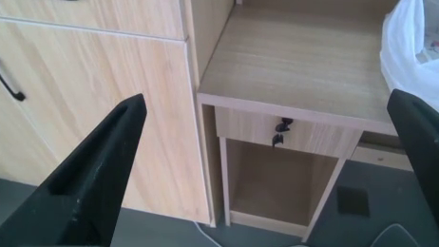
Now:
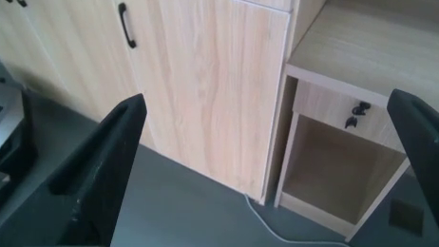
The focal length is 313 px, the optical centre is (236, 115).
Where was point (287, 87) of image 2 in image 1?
[205, 115]
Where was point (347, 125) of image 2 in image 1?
[274, 142]
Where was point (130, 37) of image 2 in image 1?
[14, 89]
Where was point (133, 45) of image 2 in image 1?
[21, 97]
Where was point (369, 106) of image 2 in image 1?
[291, 121]
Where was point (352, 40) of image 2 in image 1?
[262, 52]
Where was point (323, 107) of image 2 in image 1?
[247, 128]
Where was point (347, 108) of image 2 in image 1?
[270, 126]
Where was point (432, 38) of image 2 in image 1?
[339, 35]
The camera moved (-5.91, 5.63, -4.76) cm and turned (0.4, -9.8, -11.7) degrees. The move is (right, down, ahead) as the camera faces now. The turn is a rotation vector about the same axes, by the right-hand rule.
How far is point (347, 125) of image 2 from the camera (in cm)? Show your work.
In image 1: (274, 142)
Lens distortion: small
Without the rotation = (274, 142) rotated by (-0.4, 9.8, 11.7) degrees = (323, 158)
Shift in y = 158 - 125 = 33 px
Pixels from centre = 158 - 115 = 43 px
Depth = (focal length · move down - pixels from centre · move ahead) / shift = (313 · 5.63 - 43 · (-4.76)) / 33 = (1762.19 - (-204.68)) / 33 = 1966.87 / 33 = 59.6 cm
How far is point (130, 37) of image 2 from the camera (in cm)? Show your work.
In image 1: (14, 89)
Lens distortion: small
Without the rotation = (14, 89) rotated by (-0.4, 9.8, 11.7) degrees = (95, 58)
Shift in x = 95 - 130 = -35 px
Pixels from centre = 95 - 236 = -141 px
Depth = (focal length · move right - pixels from centre · move ahead) / shift = (313 · (-5.91) - (-141) · (-4.76)) / (-35) = (-1849.83 - 671.16) / (-35) = -2520.99 / (-35) = 72.0 cm
